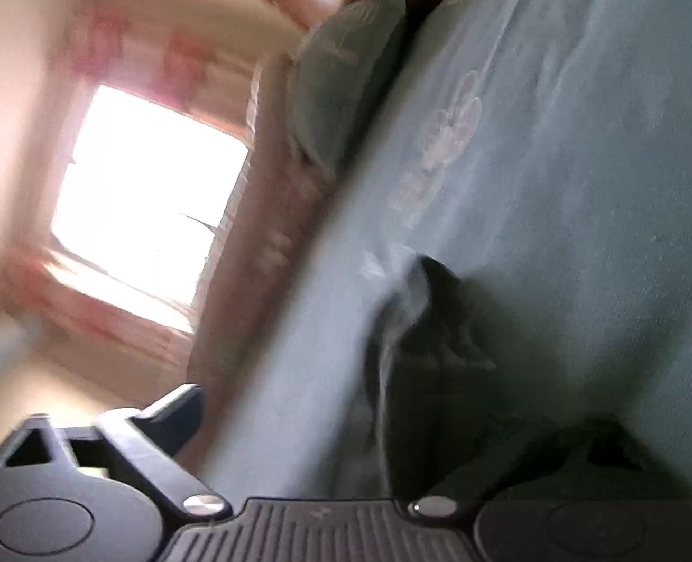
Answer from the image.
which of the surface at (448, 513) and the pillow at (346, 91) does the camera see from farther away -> Looks like the pillow at (346, 91).
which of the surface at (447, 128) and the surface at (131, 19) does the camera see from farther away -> Looks like the surface at (131, 19).
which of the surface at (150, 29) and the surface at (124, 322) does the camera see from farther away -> Looks like the surface at (124, 322).
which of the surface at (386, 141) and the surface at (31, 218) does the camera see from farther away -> Looks like the surface at (31, 218).
